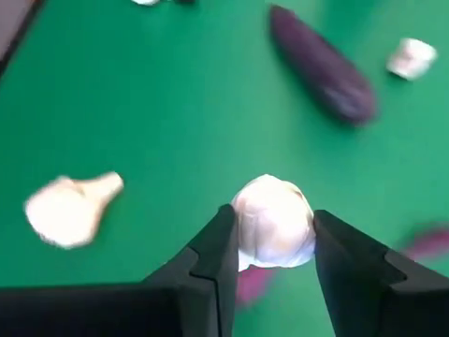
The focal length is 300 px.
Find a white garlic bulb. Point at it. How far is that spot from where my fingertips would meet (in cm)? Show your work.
Where the fingertips would meet: pixel (280, 221), depth ≈ 10.9 cm
White garlic bulb: pixel (272, 220), depth ≈ 10.2 cm
Forward = object depth − fingertip depth = 10.2 − 10.9 = -0.7 cm
Right of the fingertips ≈ -0.3 cm
Down from the fingertips ≈ -0.1 cm
Straight-line distance = √(forward² + right² + down²) = √((-0.7)² + (-0.3)² + (-0.1)²) = 0.8 cm
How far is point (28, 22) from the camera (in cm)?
31.1
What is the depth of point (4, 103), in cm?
27.4
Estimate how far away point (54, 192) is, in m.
0.20
